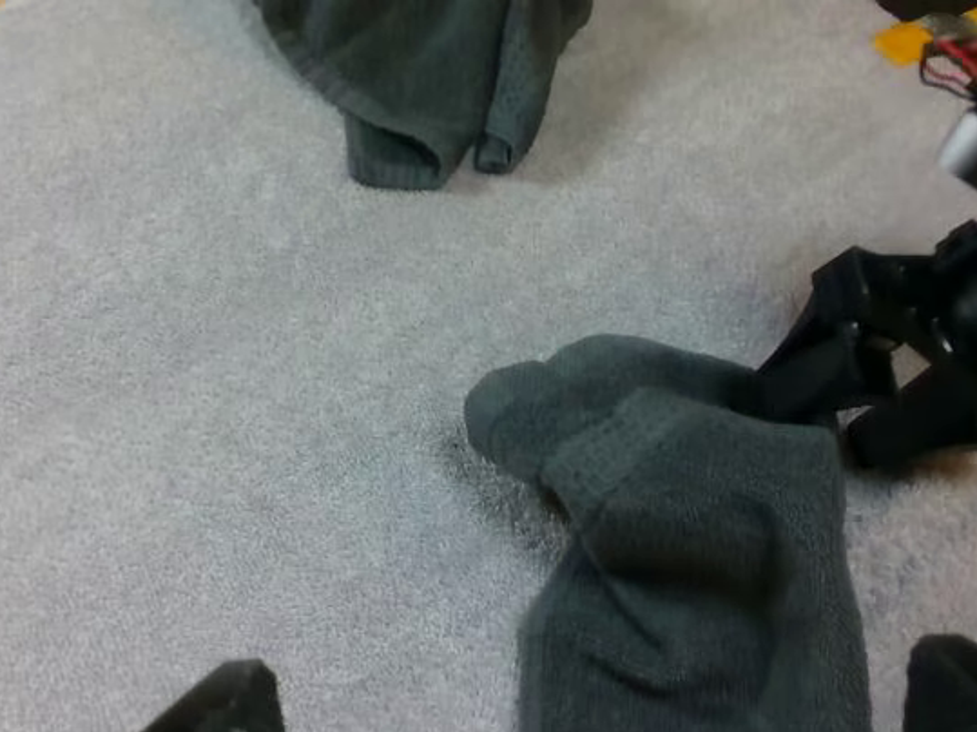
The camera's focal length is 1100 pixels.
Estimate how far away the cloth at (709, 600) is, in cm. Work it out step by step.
True size ~ 12.7 cm
Edge pixels: (528, 622), (848, 584)
Apparent size = sqrt((848 - 528)**2 + (622 - 584)**2) = 322 px
Depth = focal length * true size / apparent size = 1100 * 12.7 / 322 = 43.4 cm
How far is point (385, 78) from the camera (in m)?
0.552
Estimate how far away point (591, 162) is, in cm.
56.4
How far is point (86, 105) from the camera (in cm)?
52.9
